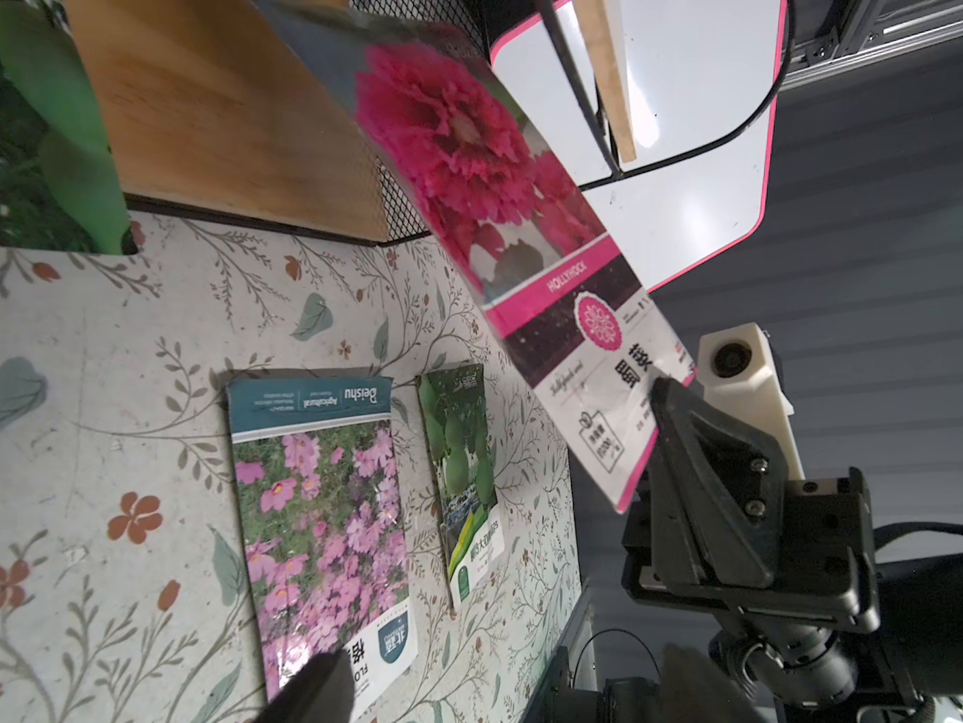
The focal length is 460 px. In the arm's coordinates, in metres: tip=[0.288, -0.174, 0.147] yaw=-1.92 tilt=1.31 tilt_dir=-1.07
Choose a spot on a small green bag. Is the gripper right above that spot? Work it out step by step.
Small green bag: pixel (461, 483)
Going straight down, the gripper lands at: (97, 643)
Gap right in the image ~ 0.240 m
Gap up in the image ~ 0.090 m
Image right, in the arm's axes = (cos(yaw), sin(yaw)) = (cos(-1.92), sin(-1.92)) = (-0.342, -0.940)
Image up, in the arm's axes = (-sin(yaw), cos(yaw)) = (0.940, -0.342)
Move = gap right * image right + gap up * image up = 0.240 * (-0.342, -0.940) + 0.090 * (0.940, -0.342) = (0.003, -0.256) m
Target = tip + move = (0.288, -0.174) + (0.003, -0.256) = (0.291, -0.430) m
Length of the move = sqrt(0.003**2 + (-0.256)**2) = 0.256 m
Lined up (within 0.02 m)? 0.256 >= 0.02, so no
